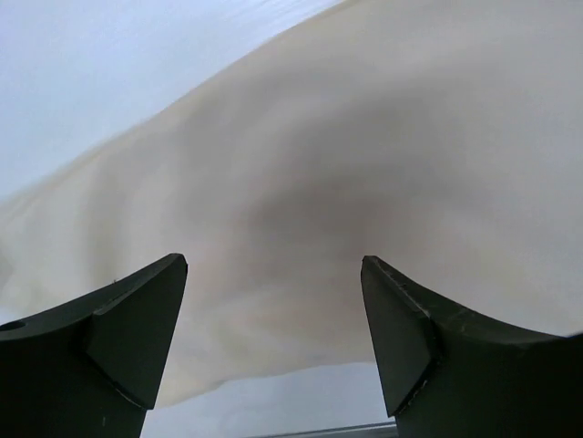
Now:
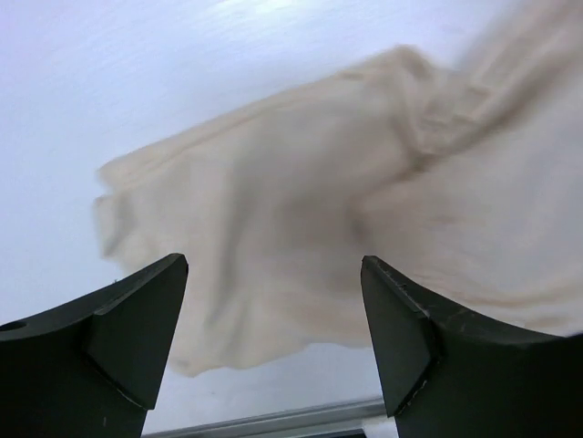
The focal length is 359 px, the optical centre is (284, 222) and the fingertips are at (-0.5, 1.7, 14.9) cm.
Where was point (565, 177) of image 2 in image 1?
out of view
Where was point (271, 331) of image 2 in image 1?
[269, 347]
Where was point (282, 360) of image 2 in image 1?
[285, 377]
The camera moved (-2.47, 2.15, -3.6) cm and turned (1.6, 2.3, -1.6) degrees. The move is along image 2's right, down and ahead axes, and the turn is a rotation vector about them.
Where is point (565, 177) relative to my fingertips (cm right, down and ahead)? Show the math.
Same point in image 1: out of view, so can't triangulate
Depth ≈ 24.5 cm
Right of the camera ≈ 19.5 cm
Down from the camera ≈ -3.1 cm
Offset = (right, down, depth) − fingertips = (19.5, -3.1, 24.5) − (-0.5, 1.7, 14.9) = (20.0, -4.8, 9.6) cm
If I closed now, would that point be between the fingertips? no
